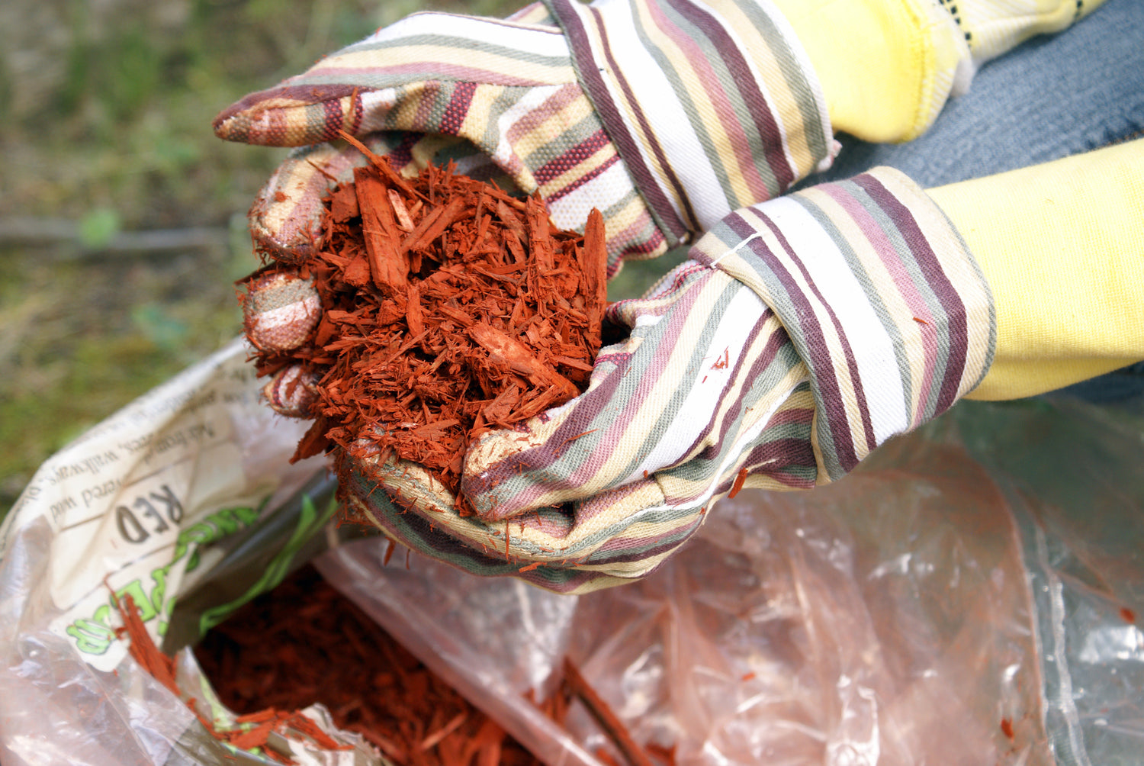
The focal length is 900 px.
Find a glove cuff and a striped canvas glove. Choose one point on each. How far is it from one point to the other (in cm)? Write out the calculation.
Glove cuff: pixel (865, 304), depth ≈ 32.2 cm
Striped canvas glove: pixel (724, 388), depth ≈ 31.5 cm
Gap in the image plane ≈ 6.0 cm
Depth gap = 32.2 - 31.5 = 0.7 cm
Total distance = √(gap in the image plane² + depth gap²) = √(6.0² + 0.7²) = 6.0 cm
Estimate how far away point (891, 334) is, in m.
0.320
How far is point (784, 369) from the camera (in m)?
0.332
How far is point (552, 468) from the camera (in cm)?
30.3
